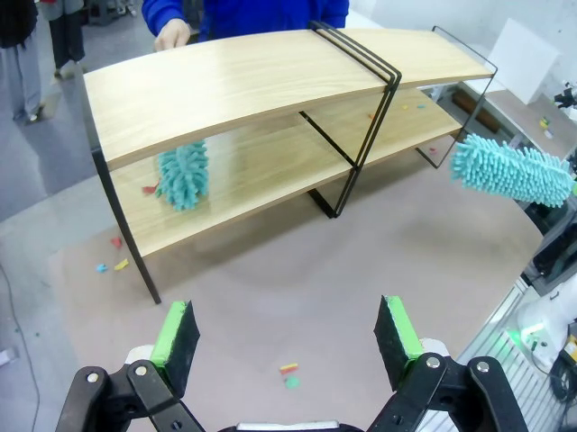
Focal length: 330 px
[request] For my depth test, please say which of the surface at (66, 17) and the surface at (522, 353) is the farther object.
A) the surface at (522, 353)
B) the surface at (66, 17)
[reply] B
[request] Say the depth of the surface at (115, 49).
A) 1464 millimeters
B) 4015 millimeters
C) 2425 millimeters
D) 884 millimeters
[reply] C
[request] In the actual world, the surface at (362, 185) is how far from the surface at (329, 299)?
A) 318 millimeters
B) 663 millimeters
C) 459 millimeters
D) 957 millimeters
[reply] A
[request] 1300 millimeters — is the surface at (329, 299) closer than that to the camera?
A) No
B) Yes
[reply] B
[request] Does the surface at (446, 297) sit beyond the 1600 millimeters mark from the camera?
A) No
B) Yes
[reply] A
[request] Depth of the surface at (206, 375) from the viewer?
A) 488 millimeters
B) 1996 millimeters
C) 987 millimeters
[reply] A
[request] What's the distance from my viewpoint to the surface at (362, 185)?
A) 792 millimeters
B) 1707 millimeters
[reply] A
